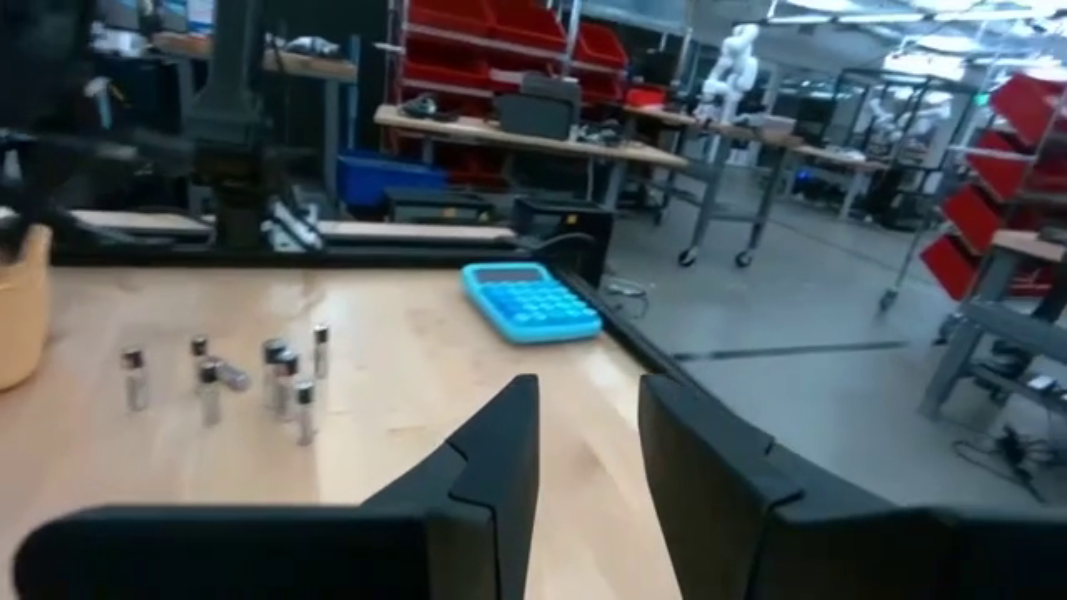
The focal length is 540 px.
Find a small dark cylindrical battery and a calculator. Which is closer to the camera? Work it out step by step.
Small dark cylindrical battery: pixel (135, 374), depth ≈ 34.7 cm
Calculator: pixel (536, 310), depth ≈ 54.4 cm
Depths: 34.7 < 54.4
Answer: small dark cylindrical battery
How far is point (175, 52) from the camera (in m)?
2.25
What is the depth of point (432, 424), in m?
0.39
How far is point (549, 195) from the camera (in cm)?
306.3
